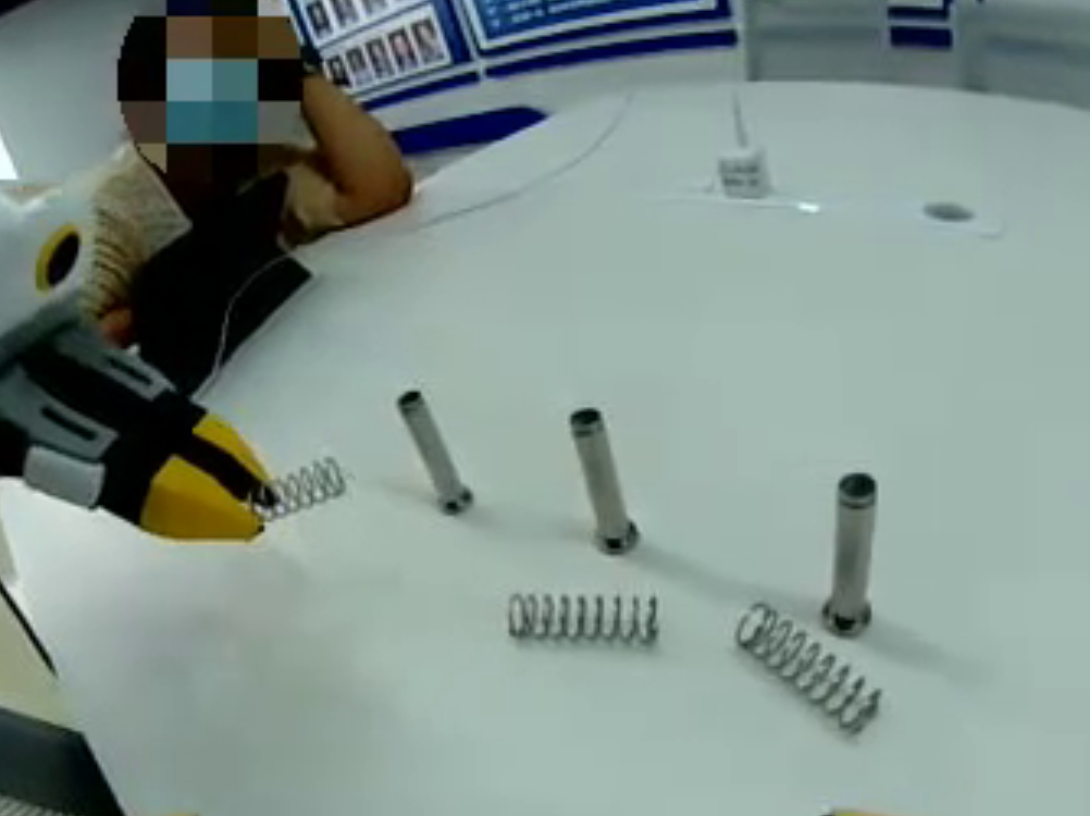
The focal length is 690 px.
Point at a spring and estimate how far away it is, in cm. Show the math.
Location: (566, 618)
Opposite edges: (507, 620), (657, 620)
Apparent span = 657 − 507 = 150 px
True span ≈ 5.4 cm
Distance from the camera = focal length × true span ÷ apparent span = 690 × 5.4 ÷ 150 = 24.8 cm
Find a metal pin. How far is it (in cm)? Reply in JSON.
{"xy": [451, 494], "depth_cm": 30.4}
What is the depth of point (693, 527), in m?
0.258
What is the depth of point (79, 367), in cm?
24.3
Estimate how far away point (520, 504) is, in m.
0.298
